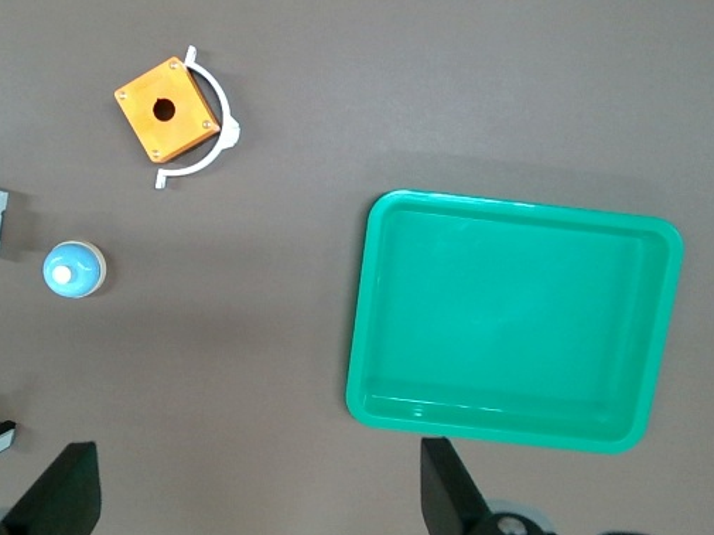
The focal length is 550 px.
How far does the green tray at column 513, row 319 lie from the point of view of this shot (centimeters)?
about 60.7 cm
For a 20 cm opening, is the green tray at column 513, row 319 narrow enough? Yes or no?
no
